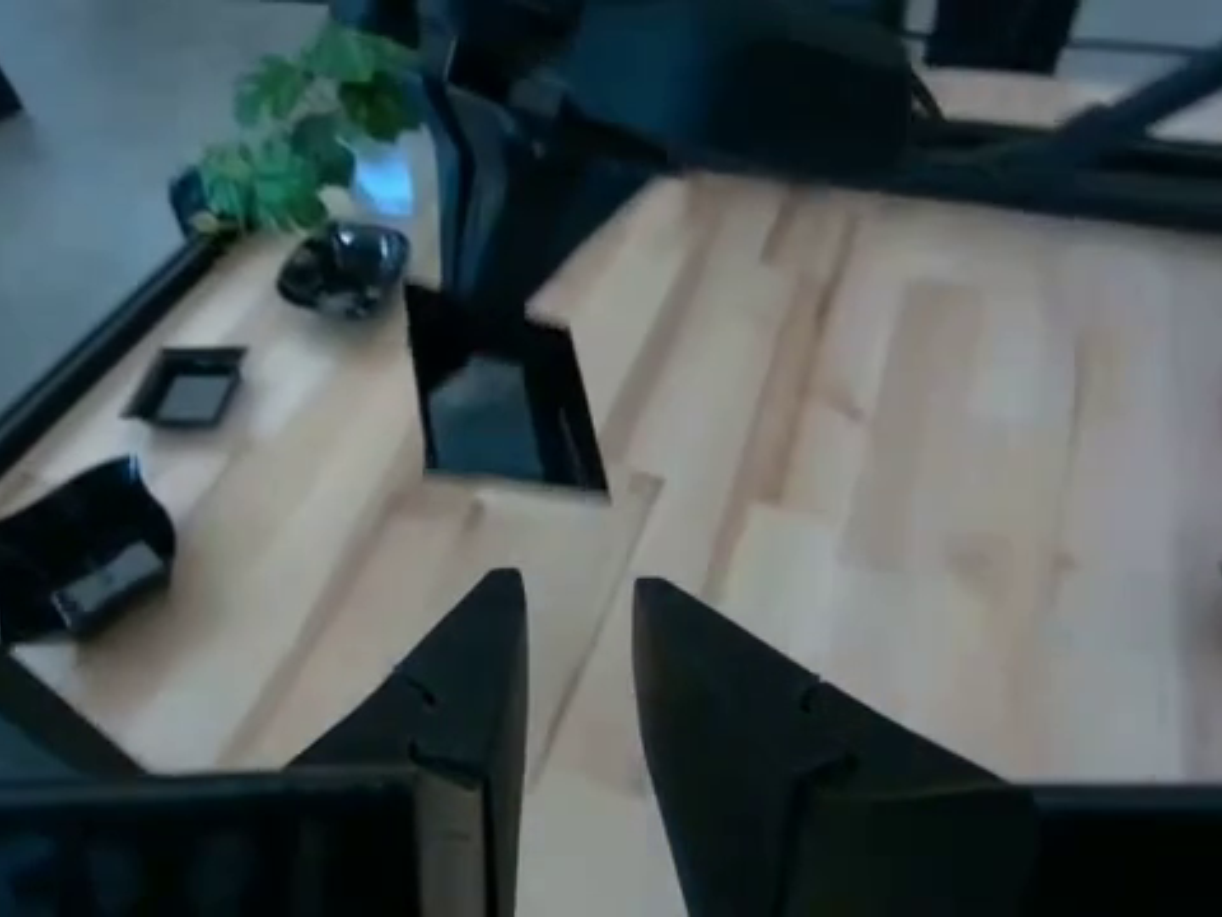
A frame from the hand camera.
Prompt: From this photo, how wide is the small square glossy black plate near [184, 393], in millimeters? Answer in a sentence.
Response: The small square glossy black plate near [184, 393] is roughly 59 millimeters across.

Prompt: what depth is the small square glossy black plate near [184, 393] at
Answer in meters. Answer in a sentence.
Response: The distance between the lens and the small square glossy black plate near [184, 393] is 0.50 meters.

